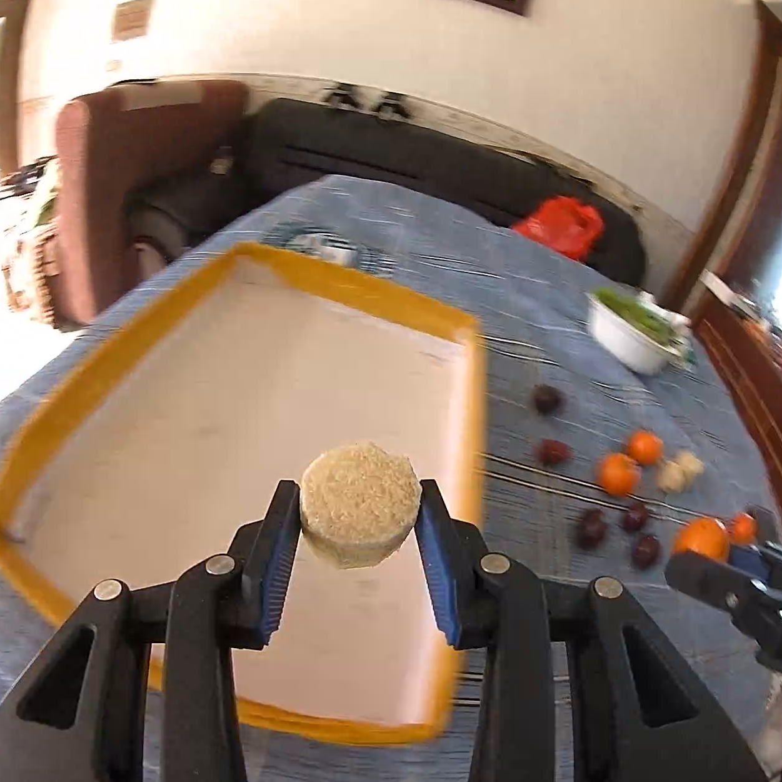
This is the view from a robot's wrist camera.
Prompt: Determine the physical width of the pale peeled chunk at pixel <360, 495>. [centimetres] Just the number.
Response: 3.3

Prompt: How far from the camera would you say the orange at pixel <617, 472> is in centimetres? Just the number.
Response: 25.0

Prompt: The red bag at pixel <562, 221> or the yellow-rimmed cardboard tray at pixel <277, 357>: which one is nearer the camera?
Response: yellow-rimmed cardboard tray

